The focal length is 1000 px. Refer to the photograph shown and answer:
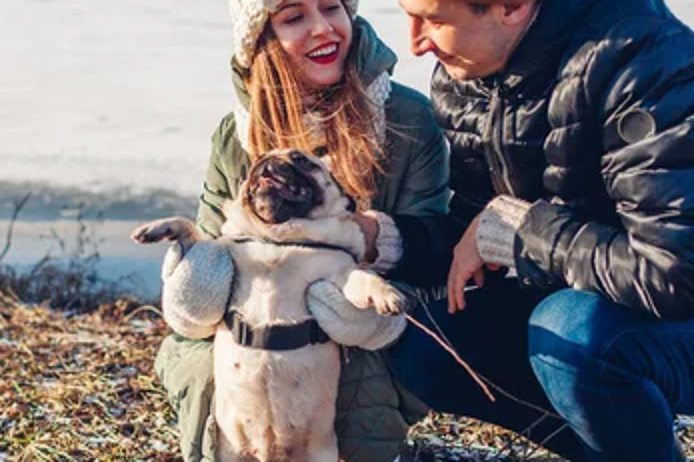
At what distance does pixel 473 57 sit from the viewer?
77.8 inches

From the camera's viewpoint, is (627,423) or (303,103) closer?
(627,423)

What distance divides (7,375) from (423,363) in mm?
1567

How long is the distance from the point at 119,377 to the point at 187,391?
3.15 feet

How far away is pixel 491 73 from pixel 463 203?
0.44 meters

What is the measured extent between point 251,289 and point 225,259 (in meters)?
0.08

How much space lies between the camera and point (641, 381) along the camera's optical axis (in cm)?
189

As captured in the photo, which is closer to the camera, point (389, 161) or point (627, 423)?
point (627, 423)

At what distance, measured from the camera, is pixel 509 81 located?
6.57ft

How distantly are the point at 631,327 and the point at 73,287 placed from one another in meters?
2.61

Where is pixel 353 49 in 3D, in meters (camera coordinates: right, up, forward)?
(0.01, 0.43, 2.36)

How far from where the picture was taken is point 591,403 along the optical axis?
6.17 ft

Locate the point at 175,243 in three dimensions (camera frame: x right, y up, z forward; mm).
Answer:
(-346, -24, 2014)

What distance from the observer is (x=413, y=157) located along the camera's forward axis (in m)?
2.41

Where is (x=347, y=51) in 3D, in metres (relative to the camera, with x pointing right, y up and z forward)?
(0.00, 0.42, 2.36)

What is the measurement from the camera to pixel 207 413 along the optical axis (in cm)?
218

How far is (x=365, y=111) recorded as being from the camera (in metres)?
2.35

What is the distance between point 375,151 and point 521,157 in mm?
411

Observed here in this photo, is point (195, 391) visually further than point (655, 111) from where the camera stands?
Yes

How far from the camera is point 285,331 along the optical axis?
2.01 m

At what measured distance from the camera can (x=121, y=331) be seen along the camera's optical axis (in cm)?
352
